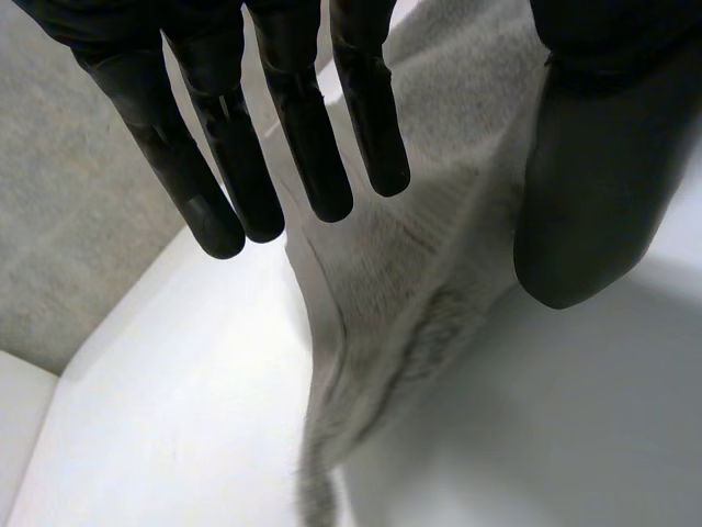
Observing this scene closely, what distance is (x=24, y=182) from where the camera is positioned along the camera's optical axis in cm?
53.4

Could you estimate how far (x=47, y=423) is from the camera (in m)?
0.477

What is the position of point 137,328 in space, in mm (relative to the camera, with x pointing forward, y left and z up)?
(452, 226, -65)

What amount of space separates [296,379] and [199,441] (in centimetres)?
7.1

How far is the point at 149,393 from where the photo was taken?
0.311 meters

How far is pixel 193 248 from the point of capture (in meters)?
0.497

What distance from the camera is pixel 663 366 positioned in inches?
3.91

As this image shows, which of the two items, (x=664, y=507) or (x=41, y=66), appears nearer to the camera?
(x=664, y=507)

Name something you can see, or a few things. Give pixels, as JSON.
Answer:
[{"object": "towel", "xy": [406, 298]}]

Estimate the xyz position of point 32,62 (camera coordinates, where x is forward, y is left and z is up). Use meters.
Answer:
(0.502, 0.376, 0.241)

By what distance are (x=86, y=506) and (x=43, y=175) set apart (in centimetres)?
44.1

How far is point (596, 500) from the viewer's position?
91mm

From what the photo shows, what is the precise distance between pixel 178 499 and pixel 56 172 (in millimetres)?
507

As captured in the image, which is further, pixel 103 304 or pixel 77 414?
pixel 103 304

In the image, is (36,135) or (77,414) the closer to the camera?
(77,414)

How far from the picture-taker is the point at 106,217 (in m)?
0.583

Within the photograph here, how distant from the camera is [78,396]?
0.448m

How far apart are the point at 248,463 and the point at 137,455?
4.86 inches
